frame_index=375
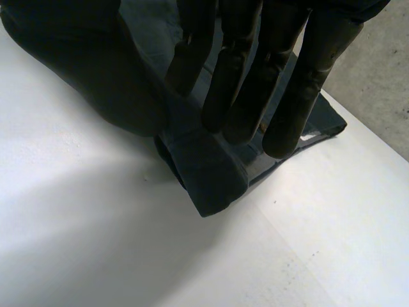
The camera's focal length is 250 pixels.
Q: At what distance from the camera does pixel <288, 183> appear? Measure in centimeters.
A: The estimated depth of pixel <288, 183> from the camera is 25.0 cm.
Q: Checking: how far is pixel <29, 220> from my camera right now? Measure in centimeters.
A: In camera coordinates, pixel <29, 220> has a depth of 13.0 cm.
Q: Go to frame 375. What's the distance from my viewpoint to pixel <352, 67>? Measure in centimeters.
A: Pixel <352, 67> appears at a camera distance of 60.9 cm.
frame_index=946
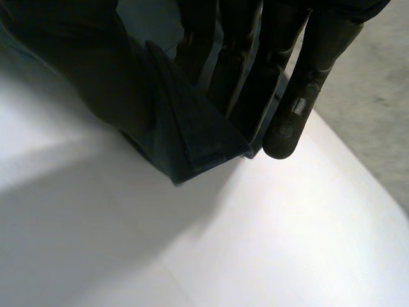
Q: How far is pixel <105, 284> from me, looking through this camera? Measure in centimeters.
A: The estimated depth of pixel <105, 284> from the camera is 11.9 cm.
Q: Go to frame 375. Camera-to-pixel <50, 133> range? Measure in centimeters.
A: Pixel <50, 133> appears at a camera distance of 17.3 cm.
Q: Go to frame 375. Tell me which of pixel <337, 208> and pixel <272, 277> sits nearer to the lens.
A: Between pixel <337, 208> and pixel <272, 277>, the one more in the foreground is pixel <272, 277>.
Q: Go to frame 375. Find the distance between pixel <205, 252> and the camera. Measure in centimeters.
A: Pixel <205, 252> lies at roughly 15.8 cm from the camera.
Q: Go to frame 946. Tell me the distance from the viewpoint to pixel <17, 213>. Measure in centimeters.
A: The distance between the camera and pixel <17, 213> comes out to 11.4 cm.
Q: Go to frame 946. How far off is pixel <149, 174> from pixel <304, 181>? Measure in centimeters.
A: In the real scene, pixel <304, 181> and pixel <149, 174> are separated by 22.4 cm, point to point.
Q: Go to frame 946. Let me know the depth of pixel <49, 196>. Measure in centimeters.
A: From the lens, pixel <49, 196> is about 12.6 cm away.
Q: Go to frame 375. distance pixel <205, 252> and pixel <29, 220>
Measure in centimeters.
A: In the real scene, pixel <205, 252> and pixel <29, 220> are separated by 10.0 cm, point to point.
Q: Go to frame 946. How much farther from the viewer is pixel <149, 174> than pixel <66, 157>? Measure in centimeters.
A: Measured from the camera, pixel <149, 174> sits behind pixel <66, 157> by 2.7 cm.
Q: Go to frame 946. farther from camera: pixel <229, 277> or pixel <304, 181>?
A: Comparing pixel <304, 181> and pixel <229, 277>, the more distant object is pixel <304, 181>.
